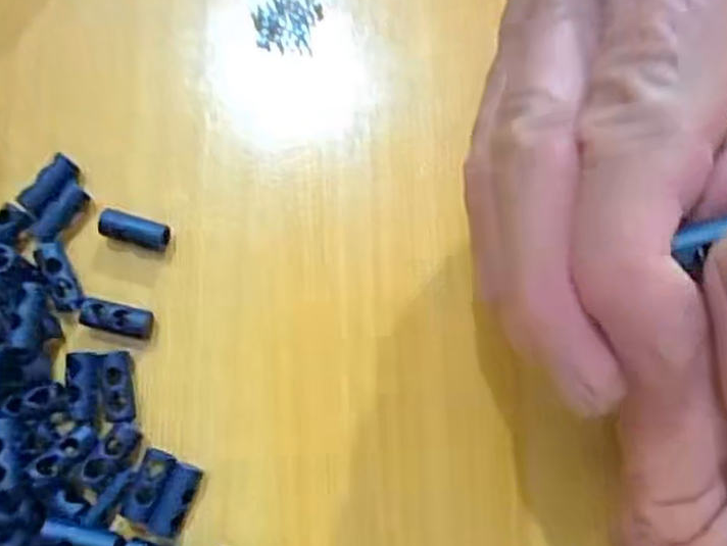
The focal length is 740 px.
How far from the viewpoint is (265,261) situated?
205 mm

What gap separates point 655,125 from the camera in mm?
112

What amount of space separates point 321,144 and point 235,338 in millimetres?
61

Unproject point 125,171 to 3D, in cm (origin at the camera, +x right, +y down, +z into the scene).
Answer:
(-6.8, -2.9, 21.2)

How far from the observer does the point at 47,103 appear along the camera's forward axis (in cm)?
21.7

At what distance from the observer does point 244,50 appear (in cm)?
21.7

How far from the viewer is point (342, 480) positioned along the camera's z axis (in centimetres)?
19.0

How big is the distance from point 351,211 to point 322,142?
0.02 m

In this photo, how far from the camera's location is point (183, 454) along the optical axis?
19.0 centimetres

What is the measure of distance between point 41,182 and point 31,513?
88mm

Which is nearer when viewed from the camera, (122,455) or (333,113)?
(122,455)

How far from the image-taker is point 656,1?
11.7 centimetres

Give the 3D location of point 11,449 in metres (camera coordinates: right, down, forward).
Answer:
(-0.087, 0.044, 0.181)

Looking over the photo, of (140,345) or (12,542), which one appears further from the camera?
(140,345)

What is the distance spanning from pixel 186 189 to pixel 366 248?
0.178ft

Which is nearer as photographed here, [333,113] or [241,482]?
[241,482]

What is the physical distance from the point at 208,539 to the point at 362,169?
10.8cm

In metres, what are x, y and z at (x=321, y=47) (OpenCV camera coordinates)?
(-0.012, -0.066, 0.217)

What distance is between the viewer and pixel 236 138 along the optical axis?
0.21 meters

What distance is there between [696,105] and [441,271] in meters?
0.10

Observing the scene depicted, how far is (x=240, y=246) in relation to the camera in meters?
0.21
